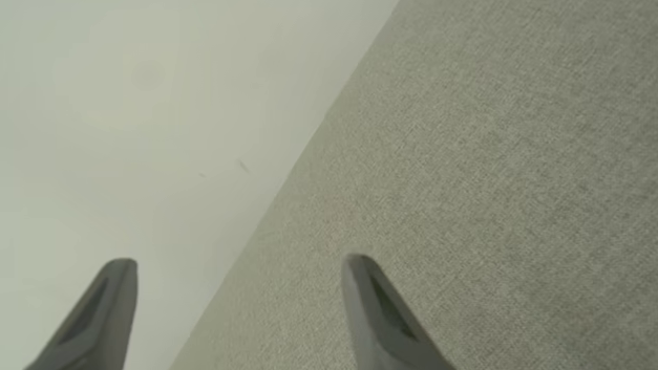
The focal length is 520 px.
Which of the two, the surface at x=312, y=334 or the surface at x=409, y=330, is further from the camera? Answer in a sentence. Between the surface at x=409, y=330 and the surface at x=312, y=334, the one that lies farther from the camera is the surface at x=312, y=334.
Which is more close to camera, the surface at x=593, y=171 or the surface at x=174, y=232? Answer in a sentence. Of the surface at x=593, y=171 and the surface at x=174, y=232, the camera is closer to the surface at x=593, y=171.
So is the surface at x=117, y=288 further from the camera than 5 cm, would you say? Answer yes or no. yes
